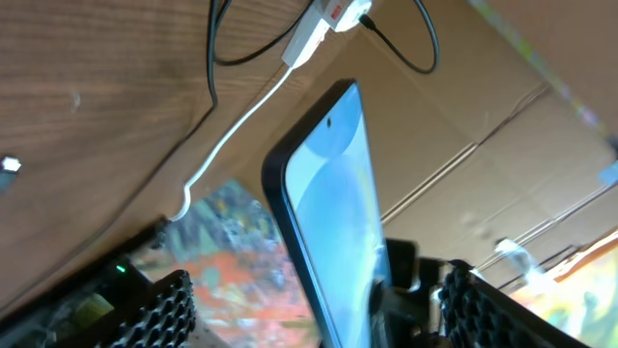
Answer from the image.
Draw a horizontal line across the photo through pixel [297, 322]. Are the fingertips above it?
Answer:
Yes.
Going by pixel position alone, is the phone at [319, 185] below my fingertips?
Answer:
No.
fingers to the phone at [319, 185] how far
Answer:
Close to 0.032 m.
